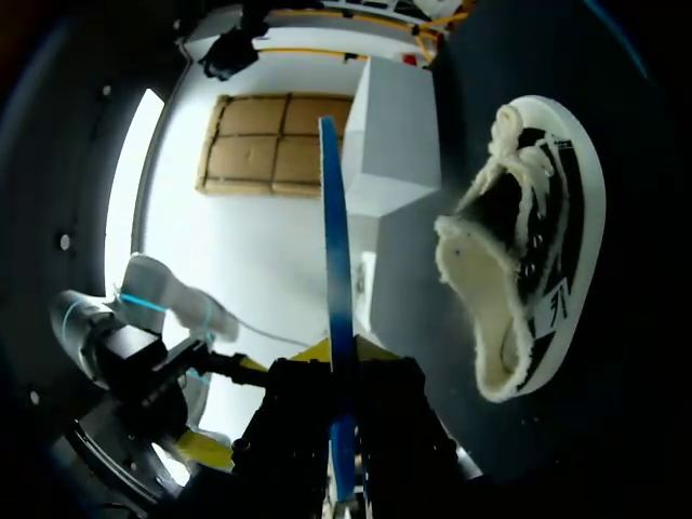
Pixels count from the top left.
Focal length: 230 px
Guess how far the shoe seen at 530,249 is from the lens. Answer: approximately 9.3 cm
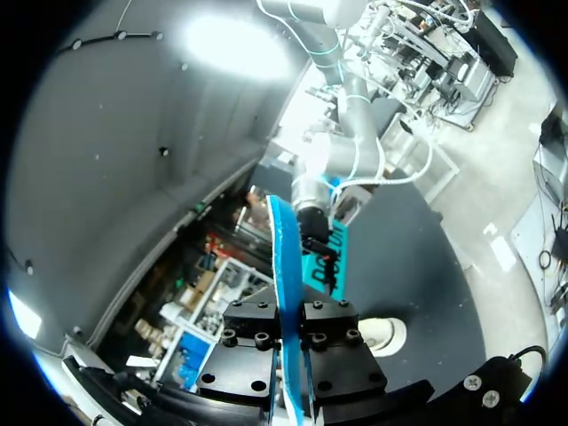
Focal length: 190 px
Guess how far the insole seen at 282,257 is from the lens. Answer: approximately 8.6 cm
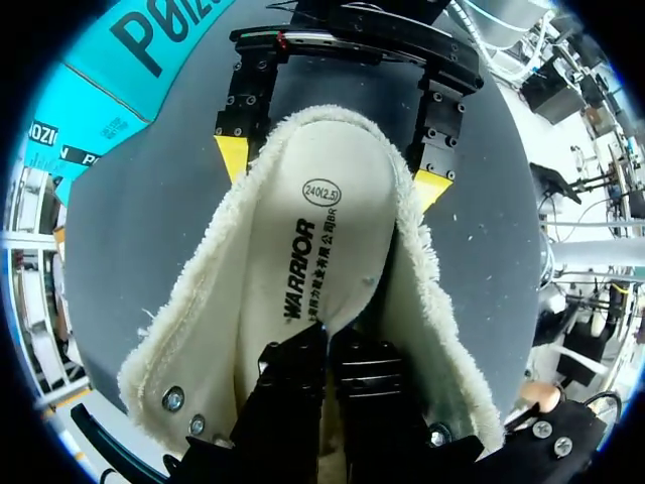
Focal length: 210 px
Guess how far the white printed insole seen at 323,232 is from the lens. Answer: approximately 9.3 cm
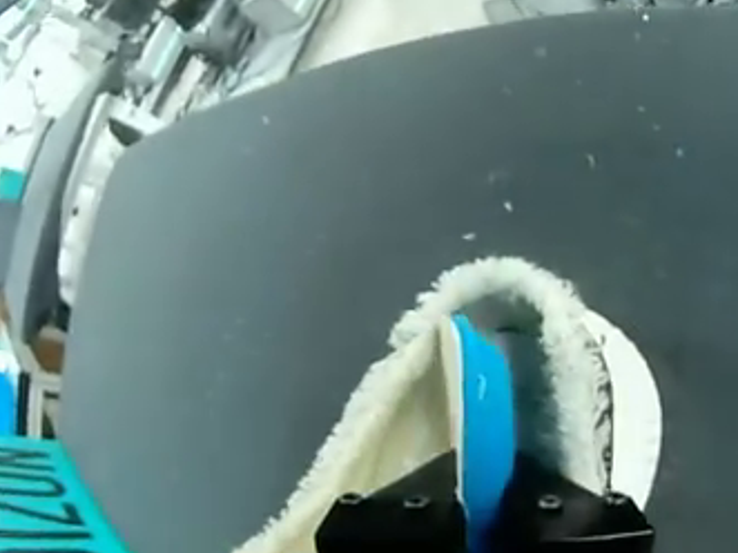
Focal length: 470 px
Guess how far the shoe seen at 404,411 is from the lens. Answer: approximately 10.7 cm
